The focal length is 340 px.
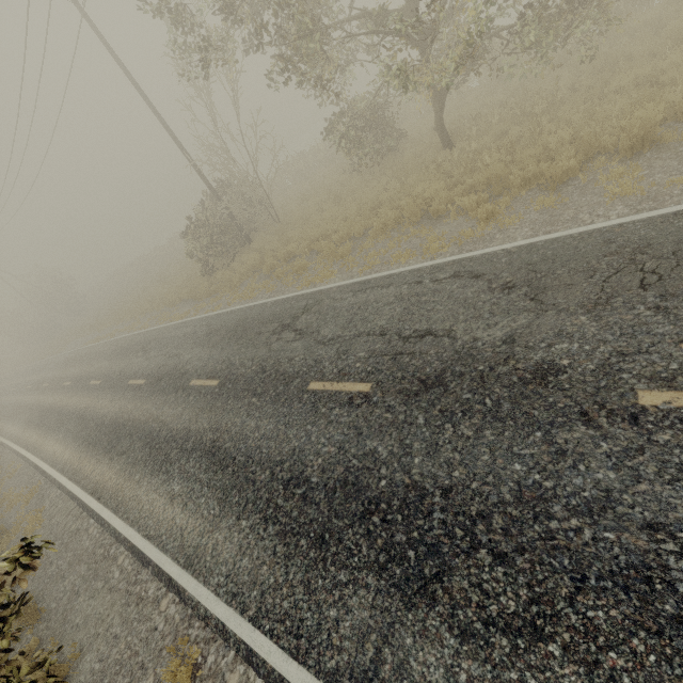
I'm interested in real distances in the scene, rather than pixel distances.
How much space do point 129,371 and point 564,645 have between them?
15.6 metres

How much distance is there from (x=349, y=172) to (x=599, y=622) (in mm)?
18568

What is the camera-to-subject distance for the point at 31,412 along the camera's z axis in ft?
62.1

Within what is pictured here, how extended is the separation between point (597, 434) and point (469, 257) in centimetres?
455

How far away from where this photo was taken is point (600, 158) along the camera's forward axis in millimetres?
7137

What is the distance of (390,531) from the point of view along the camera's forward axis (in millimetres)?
4043

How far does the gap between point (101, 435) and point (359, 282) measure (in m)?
9.59

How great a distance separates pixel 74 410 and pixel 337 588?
15.6 m

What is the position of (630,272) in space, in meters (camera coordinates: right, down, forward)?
(4.03, -0.96, 4.77)

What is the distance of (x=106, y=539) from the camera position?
7.33 m

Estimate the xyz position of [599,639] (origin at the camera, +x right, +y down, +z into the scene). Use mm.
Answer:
(1991, 2305, 2639)

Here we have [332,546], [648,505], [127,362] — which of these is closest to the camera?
[648,505]

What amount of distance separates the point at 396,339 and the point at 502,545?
3703 mm

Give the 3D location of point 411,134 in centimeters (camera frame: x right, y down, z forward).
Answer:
(328, -968, 1602)

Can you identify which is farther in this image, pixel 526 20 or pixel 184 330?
pixel 184 330

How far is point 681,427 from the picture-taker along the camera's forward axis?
323 cm

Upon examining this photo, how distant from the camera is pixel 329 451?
537 centimetres

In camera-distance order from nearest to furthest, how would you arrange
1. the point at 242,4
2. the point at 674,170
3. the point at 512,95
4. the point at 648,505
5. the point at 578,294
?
the point at 648,505 → the point at 578,294 → the point at 674,170 → the point at 242,4 → the point at 512,95

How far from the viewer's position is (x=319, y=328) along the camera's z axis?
8.30 meters

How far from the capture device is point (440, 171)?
35.4 ft

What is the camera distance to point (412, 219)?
33.4 feet

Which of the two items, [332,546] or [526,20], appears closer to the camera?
[332,546]
